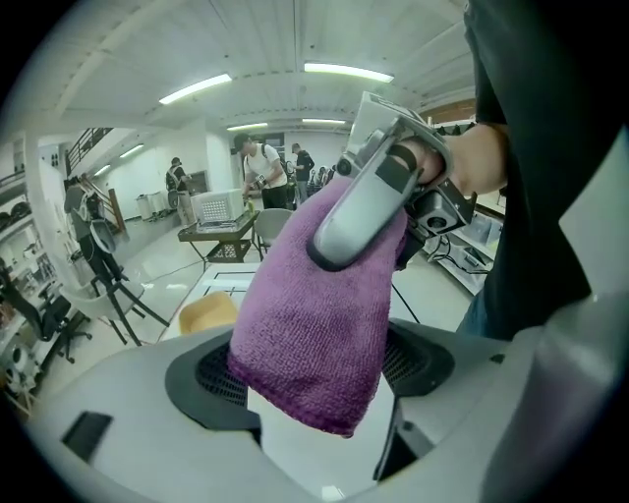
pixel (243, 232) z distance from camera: 116.0 centimeters
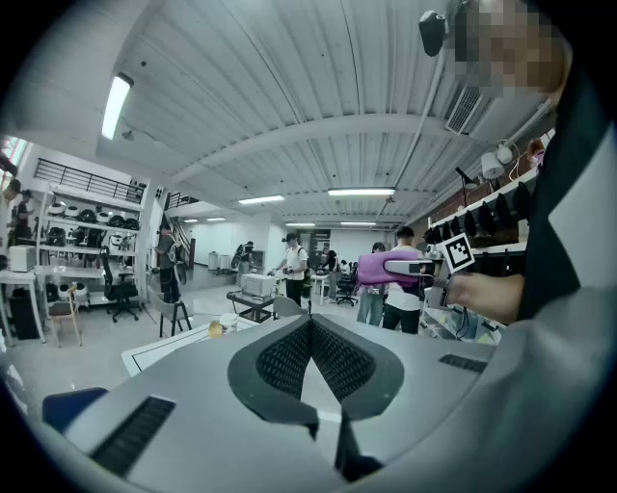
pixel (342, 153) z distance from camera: 218.5 centimeters
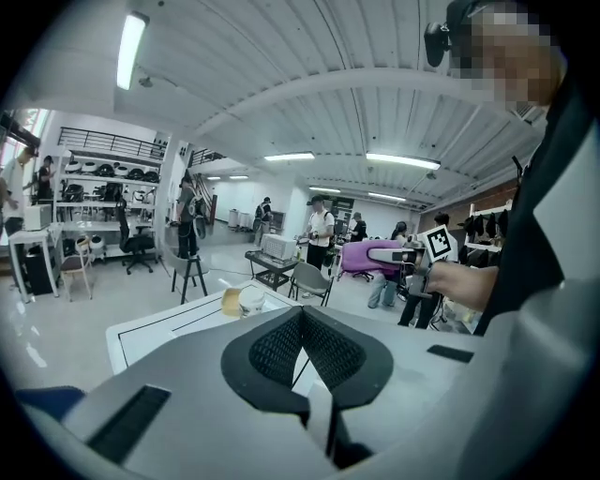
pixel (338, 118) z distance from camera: 189.3 centimeters
